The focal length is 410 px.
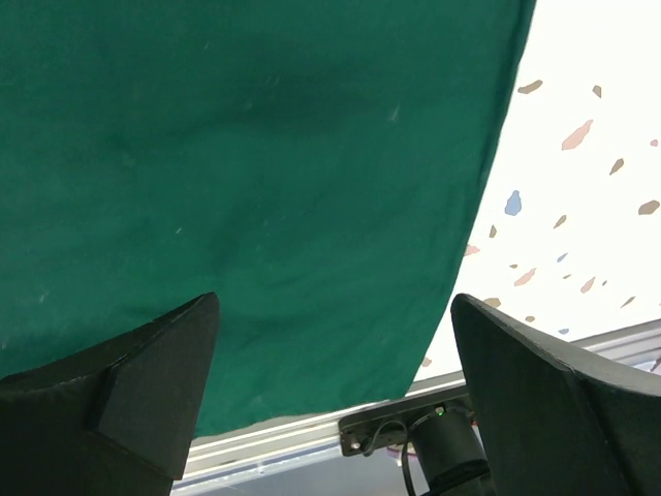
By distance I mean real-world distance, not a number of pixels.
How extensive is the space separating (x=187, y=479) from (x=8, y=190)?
335 millimetres

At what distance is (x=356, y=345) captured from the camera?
1.056 ft

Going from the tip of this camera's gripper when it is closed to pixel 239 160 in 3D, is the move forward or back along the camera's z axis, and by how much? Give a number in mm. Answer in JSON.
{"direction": "forward", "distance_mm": 50}

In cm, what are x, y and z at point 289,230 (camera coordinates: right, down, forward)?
(-2.8, -1.4, 23.4)

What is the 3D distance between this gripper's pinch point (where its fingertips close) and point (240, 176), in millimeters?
94

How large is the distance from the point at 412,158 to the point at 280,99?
80 mm

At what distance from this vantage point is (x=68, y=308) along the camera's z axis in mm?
231

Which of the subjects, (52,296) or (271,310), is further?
(271,310)

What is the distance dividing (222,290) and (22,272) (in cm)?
10.3

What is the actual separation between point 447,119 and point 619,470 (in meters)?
0.184

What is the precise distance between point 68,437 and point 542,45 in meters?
0.241

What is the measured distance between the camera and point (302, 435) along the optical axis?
397 mm

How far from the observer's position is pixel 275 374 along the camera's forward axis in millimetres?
321

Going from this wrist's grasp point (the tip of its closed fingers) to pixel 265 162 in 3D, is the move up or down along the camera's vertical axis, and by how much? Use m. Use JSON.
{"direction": "up", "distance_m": 0.064}

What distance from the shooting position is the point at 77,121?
17.1 cm

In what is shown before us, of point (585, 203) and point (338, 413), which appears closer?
point (585, 203)

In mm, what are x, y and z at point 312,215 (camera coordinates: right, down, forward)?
(-15, -22, 232)

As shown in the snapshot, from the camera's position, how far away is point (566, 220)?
29.1cm

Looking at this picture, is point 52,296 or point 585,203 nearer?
point 52,296

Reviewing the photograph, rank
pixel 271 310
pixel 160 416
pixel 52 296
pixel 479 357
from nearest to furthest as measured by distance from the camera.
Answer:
pixel 160 416 < pixel 479 357 < pixel 52 296 < pixel 271 310

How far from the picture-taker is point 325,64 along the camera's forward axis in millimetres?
181

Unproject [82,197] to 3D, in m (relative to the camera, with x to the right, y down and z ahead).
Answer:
(-0.123, -0.027, 0.192)

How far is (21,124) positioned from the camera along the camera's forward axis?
0.166 meters

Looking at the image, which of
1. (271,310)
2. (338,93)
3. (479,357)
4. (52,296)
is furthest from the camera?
(271,310)

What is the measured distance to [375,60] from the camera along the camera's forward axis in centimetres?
18.5

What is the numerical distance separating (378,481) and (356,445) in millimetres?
157

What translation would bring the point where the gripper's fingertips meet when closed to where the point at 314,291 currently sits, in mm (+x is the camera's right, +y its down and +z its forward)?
(-15, 7, 122)
